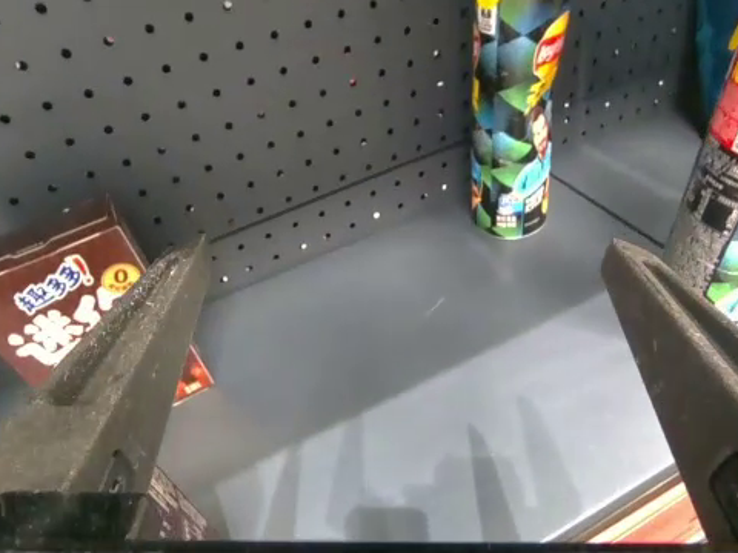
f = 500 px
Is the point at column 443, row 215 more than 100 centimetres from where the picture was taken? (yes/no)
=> No.
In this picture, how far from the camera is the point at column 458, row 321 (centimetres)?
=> 38.0 centimetres.
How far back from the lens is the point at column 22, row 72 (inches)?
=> 11.3 inches.
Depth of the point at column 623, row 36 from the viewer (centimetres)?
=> 47.6 centimetres.
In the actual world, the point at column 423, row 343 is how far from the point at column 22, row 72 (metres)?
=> 0.300 metres.
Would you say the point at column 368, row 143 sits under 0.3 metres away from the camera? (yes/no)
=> No.
